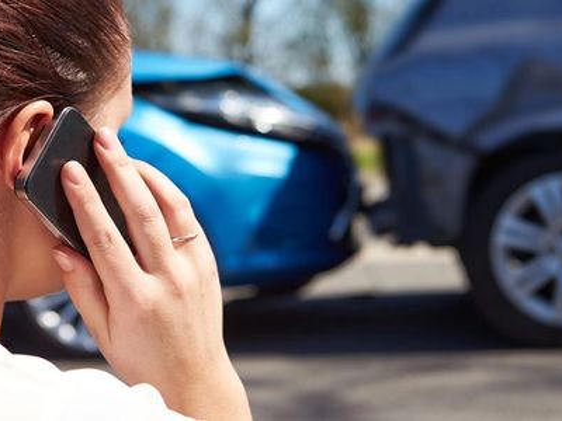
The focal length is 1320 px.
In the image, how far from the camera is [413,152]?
4912 mm

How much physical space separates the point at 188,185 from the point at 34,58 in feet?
11.7

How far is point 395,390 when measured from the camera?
427 cm

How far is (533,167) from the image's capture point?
478cm

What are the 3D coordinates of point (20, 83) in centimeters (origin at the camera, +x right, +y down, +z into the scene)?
(-21, -10, 107)

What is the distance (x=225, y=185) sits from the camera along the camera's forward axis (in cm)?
469

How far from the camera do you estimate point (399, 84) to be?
194 inches

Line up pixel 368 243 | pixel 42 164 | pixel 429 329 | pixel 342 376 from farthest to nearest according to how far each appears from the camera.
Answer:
1. pixel 368 243
2. pixel 429 329
3. pixel 342 376
4. pixel 42 164

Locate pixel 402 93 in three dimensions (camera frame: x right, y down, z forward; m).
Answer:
(0.45, -0.44, 4.90)

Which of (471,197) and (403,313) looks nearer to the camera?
(471,197)

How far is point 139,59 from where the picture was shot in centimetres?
509

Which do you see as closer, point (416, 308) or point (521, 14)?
point (521, 14)

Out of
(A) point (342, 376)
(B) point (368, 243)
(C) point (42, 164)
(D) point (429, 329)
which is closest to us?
(C) point (42, 164)

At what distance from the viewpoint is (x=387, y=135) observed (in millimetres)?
4981

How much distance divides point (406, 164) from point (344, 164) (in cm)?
36

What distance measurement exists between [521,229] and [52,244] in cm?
376

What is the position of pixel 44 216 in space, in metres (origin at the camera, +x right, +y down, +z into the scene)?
(-0.20, 0.01, 1.11)

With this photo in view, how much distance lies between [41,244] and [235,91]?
3.87m

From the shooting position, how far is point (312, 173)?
500cm

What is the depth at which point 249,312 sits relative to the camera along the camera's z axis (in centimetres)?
598

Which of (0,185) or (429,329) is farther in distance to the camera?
(429,329)

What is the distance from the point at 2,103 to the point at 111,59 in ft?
0.43

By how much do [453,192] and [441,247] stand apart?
0.23 meters
